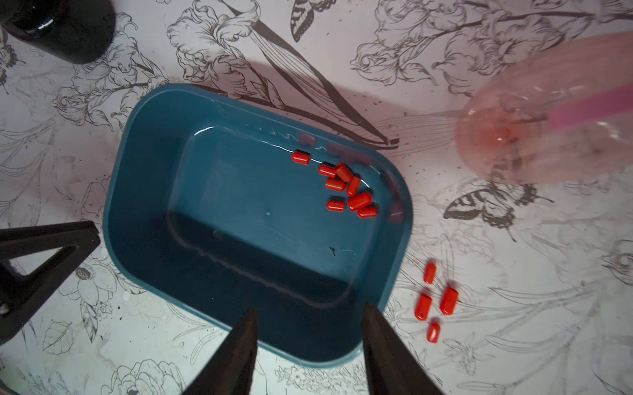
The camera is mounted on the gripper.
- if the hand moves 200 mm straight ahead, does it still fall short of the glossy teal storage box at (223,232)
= Nope.
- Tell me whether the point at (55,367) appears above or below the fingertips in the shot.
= Below.
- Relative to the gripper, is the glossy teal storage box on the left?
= Yep.
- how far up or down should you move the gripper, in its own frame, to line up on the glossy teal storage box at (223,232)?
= Down by 57 mm.
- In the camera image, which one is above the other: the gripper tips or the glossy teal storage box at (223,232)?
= The glossy teal storage box at (223,232).
